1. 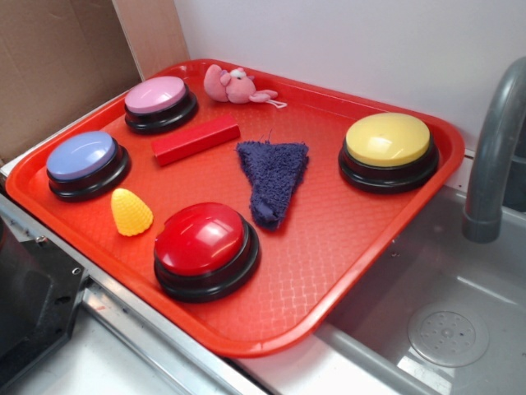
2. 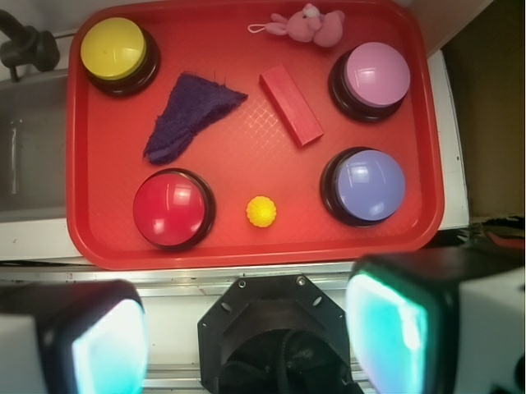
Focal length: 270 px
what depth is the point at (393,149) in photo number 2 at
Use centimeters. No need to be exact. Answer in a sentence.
It's about 33 cm away.

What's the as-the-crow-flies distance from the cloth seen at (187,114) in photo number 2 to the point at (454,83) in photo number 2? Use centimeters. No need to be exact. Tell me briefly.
roughly 37 cm

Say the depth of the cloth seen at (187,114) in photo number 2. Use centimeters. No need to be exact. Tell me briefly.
32 cm.

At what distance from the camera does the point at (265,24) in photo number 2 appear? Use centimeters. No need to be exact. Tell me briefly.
33 cm.

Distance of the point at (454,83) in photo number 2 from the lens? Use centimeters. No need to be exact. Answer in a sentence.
Its depth is about 36 cm.

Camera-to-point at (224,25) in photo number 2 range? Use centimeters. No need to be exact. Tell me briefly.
33 cm, roughly.

